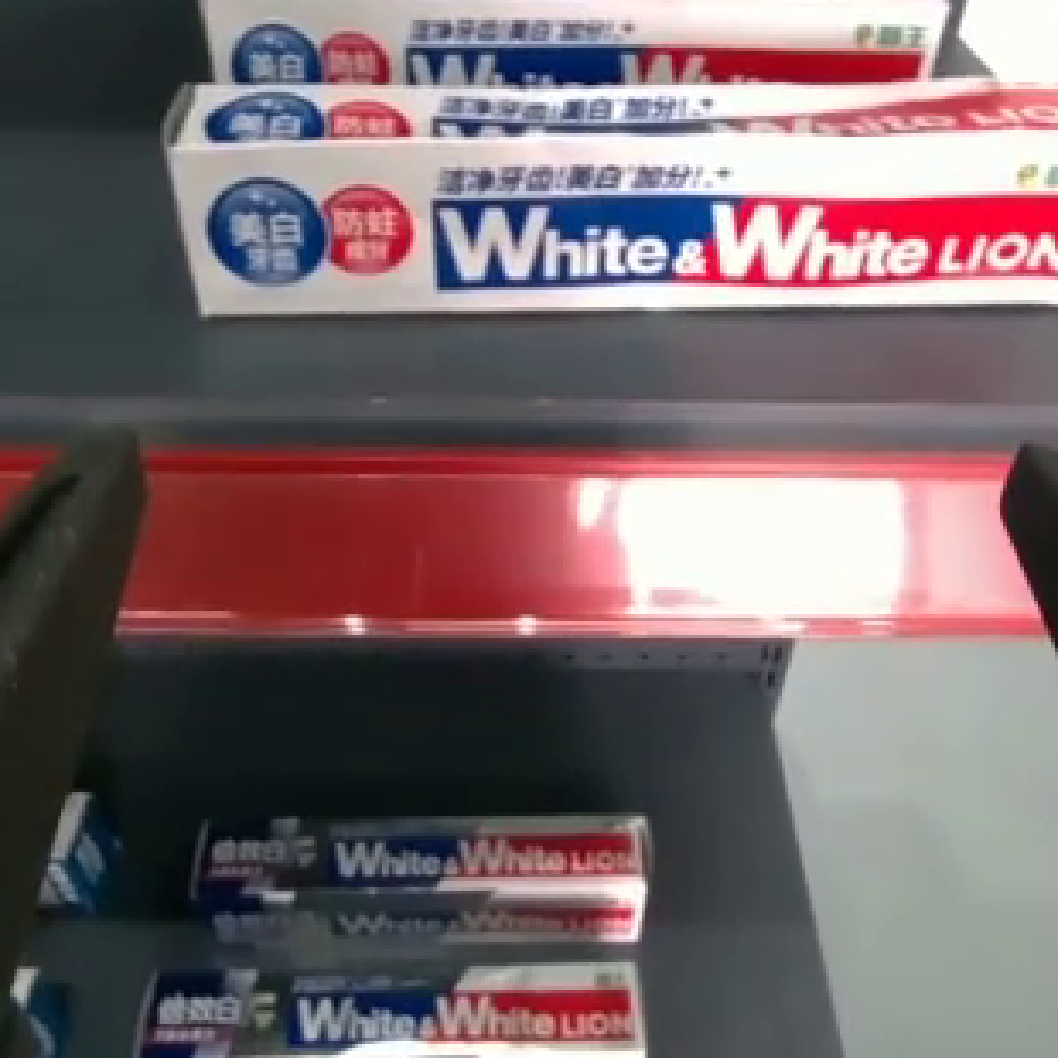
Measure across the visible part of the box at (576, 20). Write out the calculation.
Actual size ≈ 20.9 cm
Edges: (206, 20), (943, 20)
Size in pixels = 943 - 206 = 737 px
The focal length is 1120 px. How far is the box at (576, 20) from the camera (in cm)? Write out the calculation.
Distance from the camera = focal length · actual size / size in pixels = 1120 · 20.9 / 737 = 31.8 cm
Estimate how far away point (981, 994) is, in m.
1.060
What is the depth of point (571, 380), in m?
0.243
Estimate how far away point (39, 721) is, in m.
0.094
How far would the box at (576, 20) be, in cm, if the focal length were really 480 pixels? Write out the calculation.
Distance from the camera = focal length · actual size / size in pixels = 480 · 20.9 / 737 = 13.6 cm
